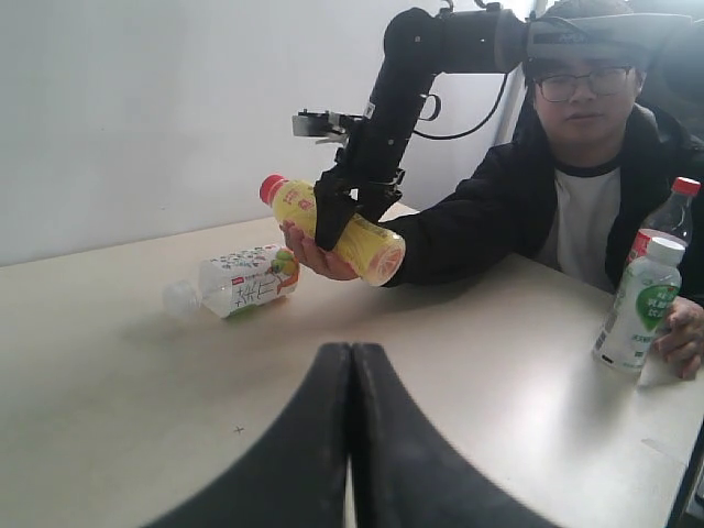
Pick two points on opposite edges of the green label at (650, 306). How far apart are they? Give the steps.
Real span ≈ 4.9 cm
Edge pixels: (642, 320), (663, 285)
Span in the image = √((663 − 642)² + (320 − 285)²) = 41 px
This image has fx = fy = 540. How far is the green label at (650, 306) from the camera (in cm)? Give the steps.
Depth = focal length × real span ÷ span in the image = 540 × 4.9 ÷ 41 = 64.5 cm
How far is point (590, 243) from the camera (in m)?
0.945
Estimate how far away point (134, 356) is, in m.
0.548
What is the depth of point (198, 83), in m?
0.756
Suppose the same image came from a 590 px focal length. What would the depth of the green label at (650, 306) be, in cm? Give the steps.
Depth = focal length × real span ÷ span in the image = 590 × 4.9 ÷ 41 = 70.5 cm
